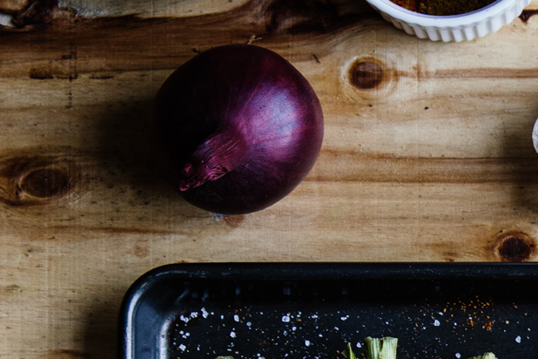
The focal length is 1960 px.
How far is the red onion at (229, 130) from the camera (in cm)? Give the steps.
Opposite edges: (239, 44), (239, 212)
True size ≈ 6.3 cm
Size in pixels = 212 - 44 = 168 px
Distance = focal length * true size / size in pixels = 1960 * 6.3 / 168 = 73.5 cm
